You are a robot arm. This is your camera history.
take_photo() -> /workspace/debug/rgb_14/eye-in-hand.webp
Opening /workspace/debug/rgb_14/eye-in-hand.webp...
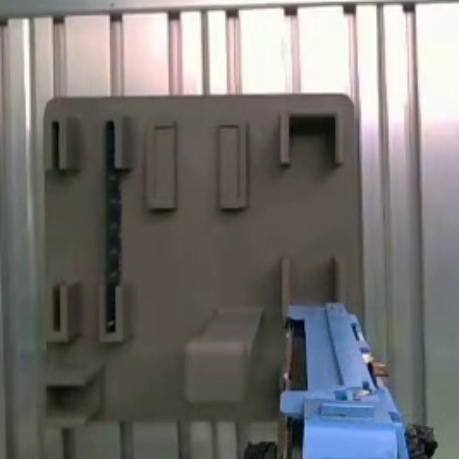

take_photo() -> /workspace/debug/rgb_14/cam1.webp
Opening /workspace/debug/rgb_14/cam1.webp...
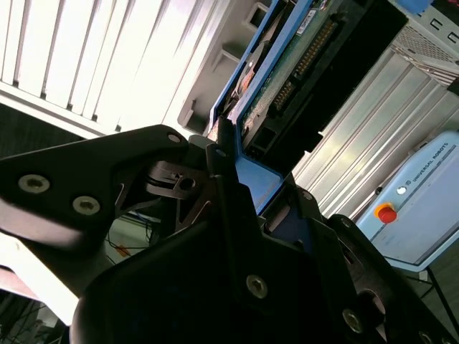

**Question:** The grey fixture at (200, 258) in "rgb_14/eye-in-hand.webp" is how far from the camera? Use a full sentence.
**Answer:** The estimated depth of the grey fixture at (200, 258) in "rgb_14/eye-in-hand.webp" from the camera is 448 mm.

